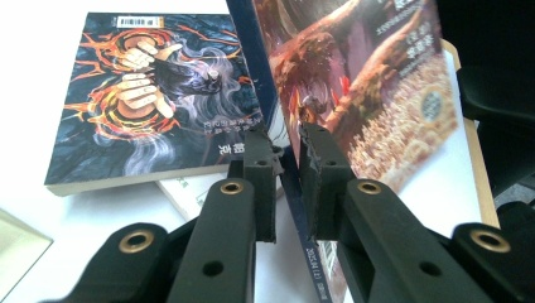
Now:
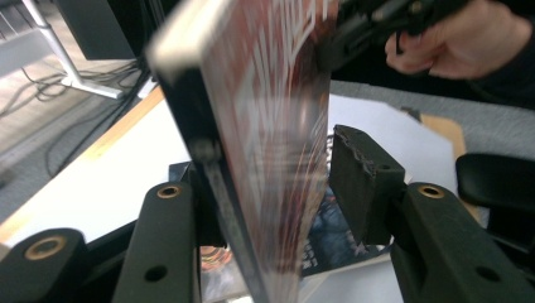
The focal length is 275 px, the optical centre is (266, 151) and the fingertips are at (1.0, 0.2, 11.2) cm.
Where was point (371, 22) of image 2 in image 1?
out of view
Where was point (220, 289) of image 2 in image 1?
[151, 162]
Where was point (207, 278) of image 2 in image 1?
[131, 147]
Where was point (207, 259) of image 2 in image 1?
[134, 124]
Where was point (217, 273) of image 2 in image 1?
[149, 142]
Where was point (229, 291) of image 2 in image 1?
[164, 166]
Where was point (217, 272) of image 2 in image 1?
[149, 141]
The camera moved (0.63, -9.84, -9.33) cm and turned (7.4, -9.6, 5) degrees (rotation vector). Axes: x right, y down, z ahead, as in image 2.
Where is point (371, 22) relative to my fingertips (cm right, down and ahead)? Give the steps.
Match in image 1: out of view, so can't triangulate
Depth by eye ≈ 18.1 cm
Right of the camera = (x - centre x) · depth / focal length = (371 - 266) · 18.1 / 275 = 6.9 cm
Down from the camera = (y - centre y) · depth / focal length = (22 - 151) · 18.1 / 275 = -8.5 cm
From the fingertips = (right, down, depth) - fingertips = (6.9, -8.5, 18.1) - (1.0, 0.2, 11.2) = (5.9, -8.7, 6.9) cm
Would the fingertips close on that exact spot? no
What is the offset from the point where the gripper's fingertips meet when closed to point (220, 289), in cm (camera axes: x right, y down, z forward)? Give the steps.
Match in image 1: (151, 162)
Lens distortion: small
With the camera's turn undone = (151, 162) rotated by (-7.4, 9.6, -5) degrees = (204, 204)
Parallax in y = 204 - 289 = -85 px
Pixels from centre = 204 - 151 = 53 px
Depth = (focal length · move down - pixels from centre · move ahead) / parallax = (275 · (-9.84) - 53 · (-9.33)) / (-85) = (-2706 - (-494.49)) / (-85) = -2211.51 / (-85) = 26.0 cm
Right of the camera ≈ -4.5 cm
Down from the camera ≈ 13.2 cm
From the fingertips = (right, down, depth) - fingertips = (-4.5, 13.2, 26.0) - (1.0, 0.2, 11.2) = (-5.5, 13.0, 14.8) cm
Would the fingertips close on that exact spot? no
